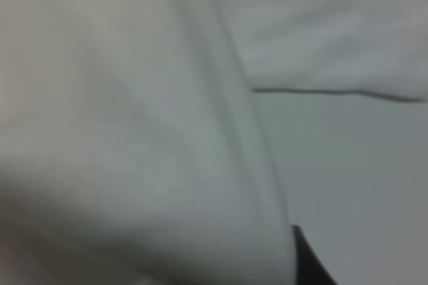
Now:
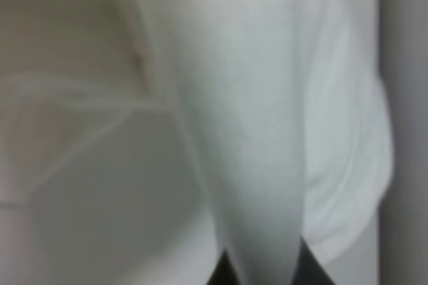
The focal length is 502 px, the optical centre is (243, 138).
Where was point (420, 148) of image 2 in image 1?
out of view
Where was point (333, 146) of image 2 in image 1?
out of view
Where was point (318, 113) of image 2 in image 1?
out of view
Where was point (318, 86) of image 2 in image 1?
out of view
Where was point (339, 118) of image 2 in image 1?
out of view
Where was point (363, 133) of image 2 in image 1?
out of view
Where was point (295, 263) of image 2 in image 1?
on the gripper
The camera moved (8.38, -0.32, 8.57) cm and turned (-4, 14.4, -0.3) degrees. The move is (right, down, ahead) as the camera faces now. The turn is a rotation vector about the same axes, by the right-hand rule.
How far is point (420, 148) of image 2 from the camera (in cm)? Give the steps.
Same point in image 1: out of view, so can't triangulate
Depth by eye ≈ 30.4 cm
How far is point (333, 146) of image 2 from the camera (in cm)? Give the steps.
Same point in image 1: out of view, so can't triangulate
Depth by eye ≈ 28.5 cm
